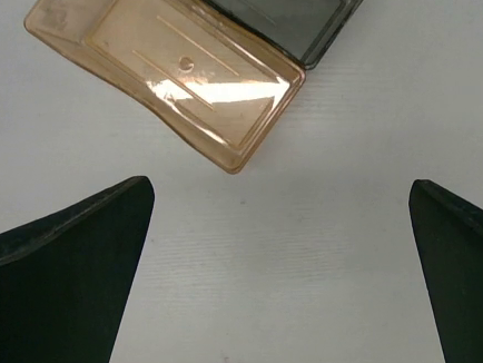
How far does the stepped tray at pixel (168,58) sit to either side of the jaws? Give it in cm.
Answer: 9.2 centimetres left
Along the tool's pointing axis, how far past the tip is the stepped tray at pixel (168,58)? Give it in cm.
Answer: 17.1 centimetres
